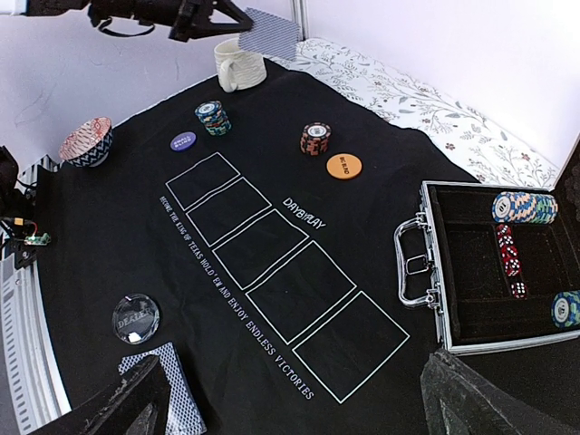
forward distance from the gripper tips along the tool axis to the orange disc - 344 mm
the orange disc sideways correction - Right: 71 mm
